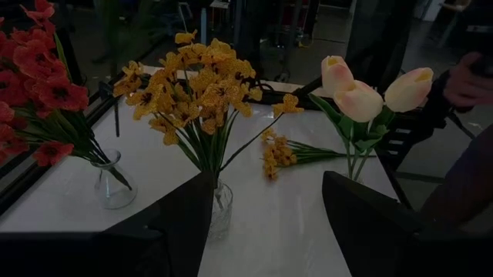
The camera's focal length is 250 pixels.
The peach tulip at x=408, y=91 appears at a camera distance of 22.1cm.
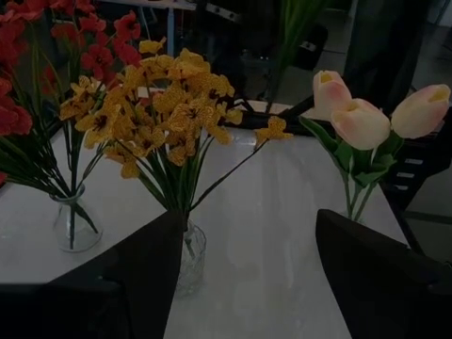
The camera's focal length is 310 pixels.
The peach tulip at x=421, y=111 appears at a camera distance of 22.1cm.
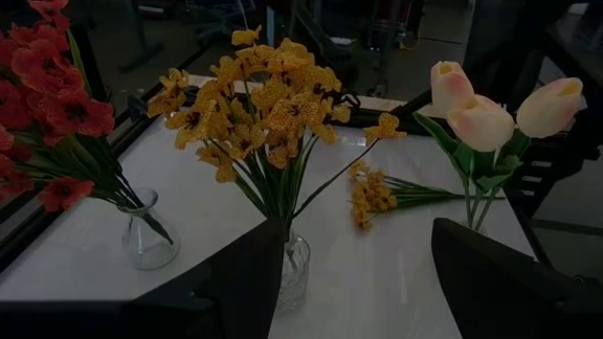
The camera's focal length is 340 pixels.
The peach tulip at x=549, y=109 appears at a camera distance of 22.1cm.
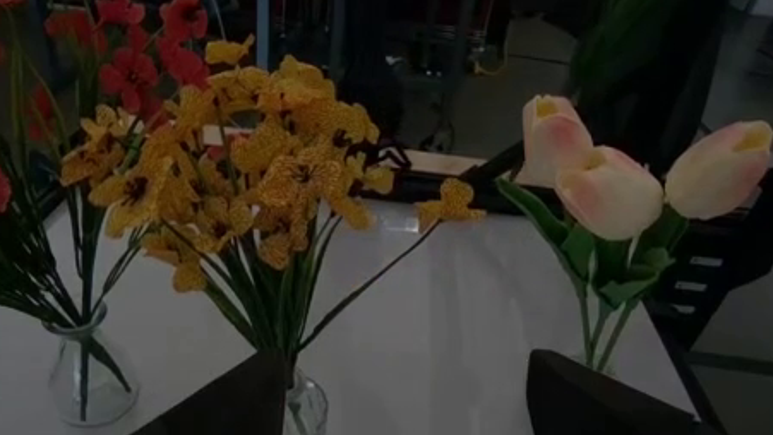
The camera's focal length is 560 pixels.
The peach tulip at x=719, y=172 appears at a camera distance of 22.1cm.
